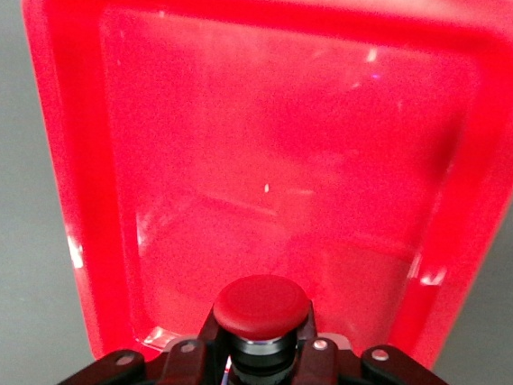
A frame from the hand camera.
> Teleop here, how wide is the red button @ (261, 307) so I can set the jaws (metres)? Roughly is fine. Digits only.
0.04
